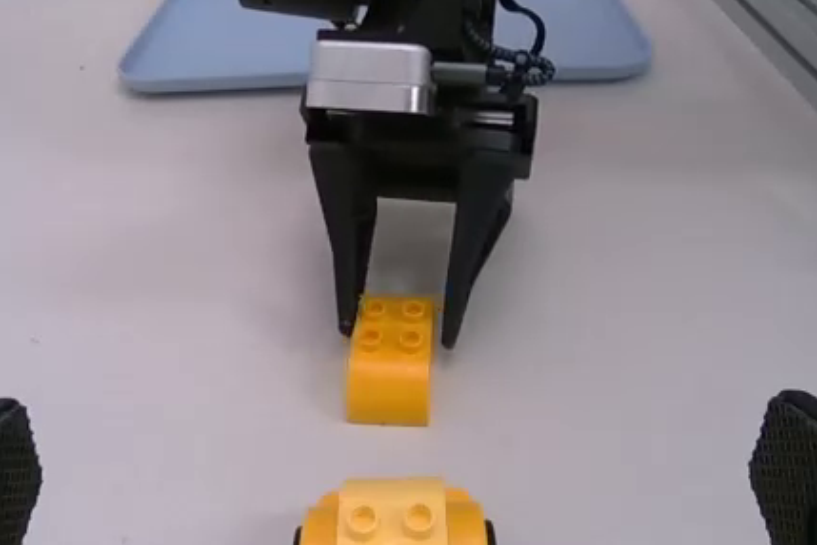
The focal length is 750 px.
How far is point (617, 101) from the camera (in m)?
0.488
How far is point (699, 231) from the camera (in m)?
0.377
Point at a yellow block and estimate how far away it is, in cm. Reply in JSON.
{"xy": [397, 330], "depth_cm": 29.9}
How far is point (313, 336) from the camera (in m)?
0.328
